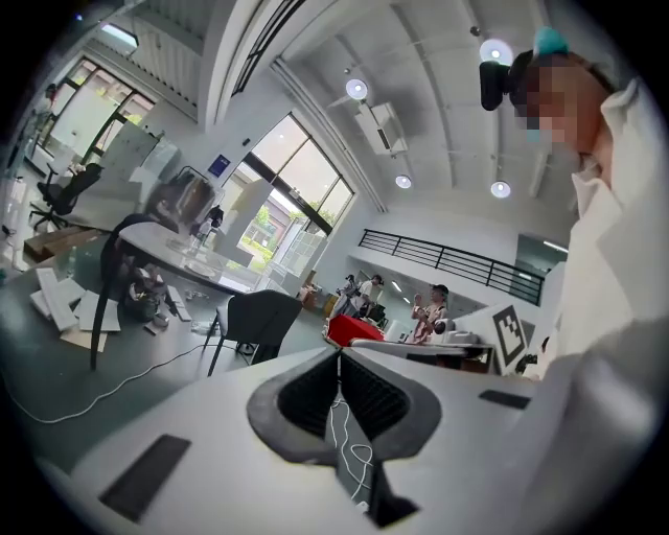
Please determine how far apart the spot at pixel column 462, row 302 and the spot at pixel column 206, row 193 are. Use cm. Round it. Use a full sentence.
A straight line from the spot at pixel column 462, row 302 to the spot at pixel column 206, row 193 would be 682 centimetres long.
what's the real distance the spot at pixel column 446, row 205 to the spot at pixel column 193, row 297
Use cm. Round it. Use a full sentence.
The distance separating the spot at pixel column 446, row 205 and the spot at pixel column 193, row 297 is roughly 700 centimetres.
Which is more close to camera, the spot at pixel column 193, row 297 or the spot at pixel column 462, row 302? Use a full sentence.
In the depth comparison of the spot at pixel column 193, row 297 and the spot at pixel column 462, row 302, the closer one is the spot at pixel column 193, row 297.
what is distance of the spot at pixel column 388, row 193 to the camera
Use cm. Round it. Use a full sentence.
Along the camera's viewing axis, the spot at pixel column 388, row 193 is 645 centimetres out.
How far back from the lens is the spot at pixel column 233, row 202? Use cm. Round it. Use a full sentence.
The z-distance from the camera to the spot at pixel column 233, row 202 is 339 centimetres.
